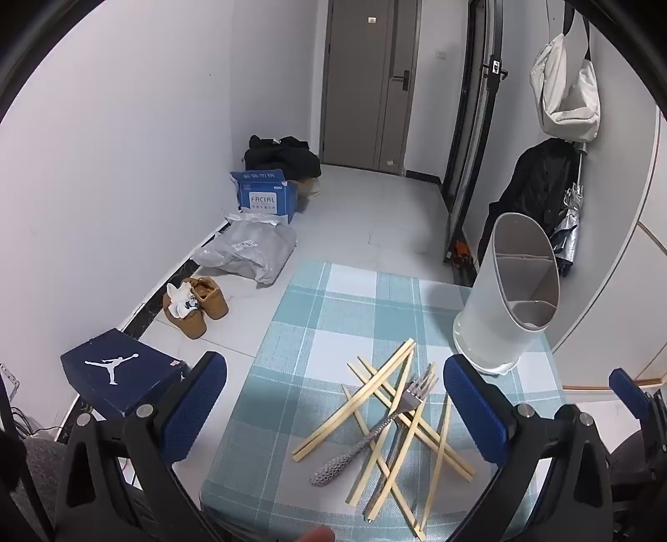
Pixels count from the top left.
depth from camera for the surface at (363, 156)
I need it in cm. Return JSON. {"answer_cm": 234.2}
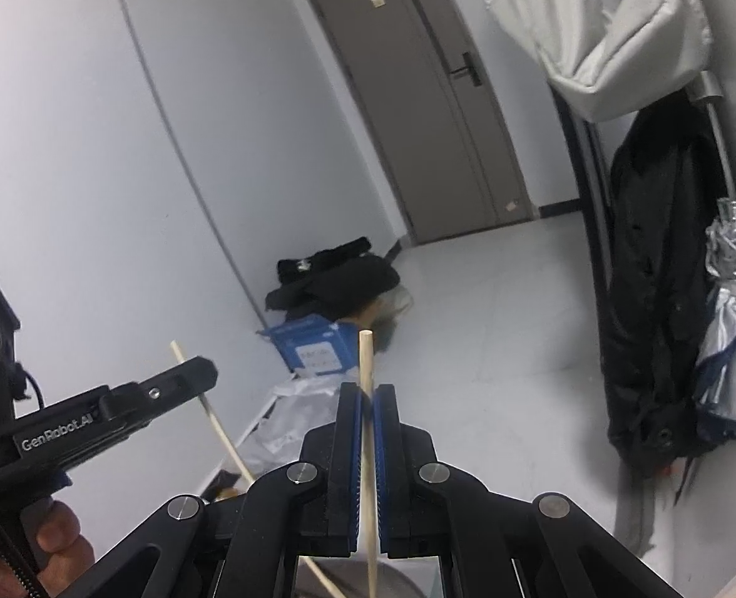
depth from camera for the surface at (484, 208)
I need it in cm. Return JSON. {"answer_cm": 234.0}
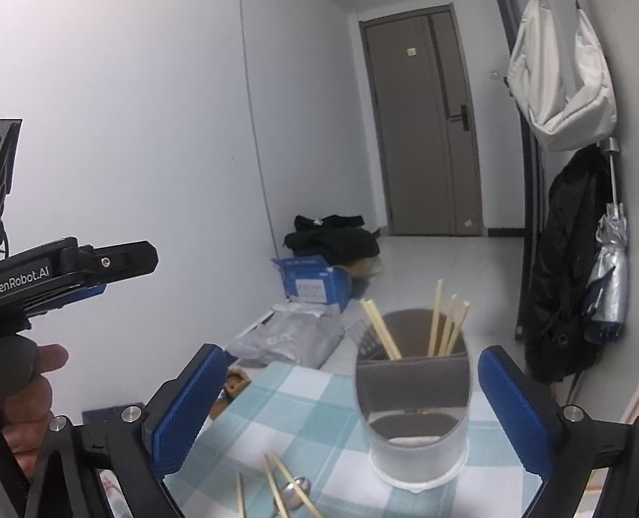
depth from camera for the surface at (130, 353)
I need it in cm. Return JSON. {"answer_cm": 88.6}
